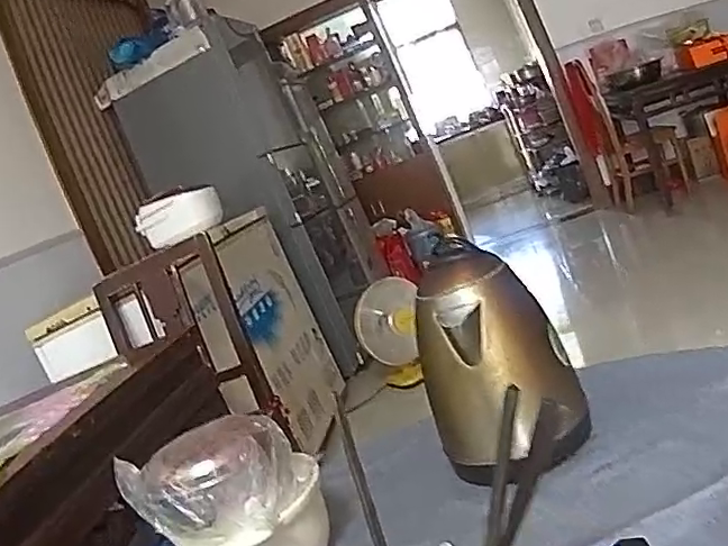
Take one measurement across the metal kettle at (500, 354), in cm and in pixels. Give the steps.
Physical size ≈ 13.4 cm
Endpoints: (425, 380), (555, 336)
Apparent size = √((555 - 425)² + (380 - 336)²) = 137 px
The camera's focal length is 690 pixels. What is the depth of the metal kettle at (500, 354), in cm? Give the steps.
Distance from the camera = focal length × physical size / apparent size = 690 × 13.4 / 137 = 67.5 cm
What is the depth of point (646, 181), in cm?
426.3
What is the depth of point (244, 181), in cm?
296.2
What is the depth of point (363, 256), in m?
3.814
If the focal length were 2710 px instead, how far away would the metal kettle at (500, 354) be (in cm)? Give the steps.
Distance from the camera = focal length × physical size / apparent size = 2710 × 13.4 / 137 = 265.1 cm
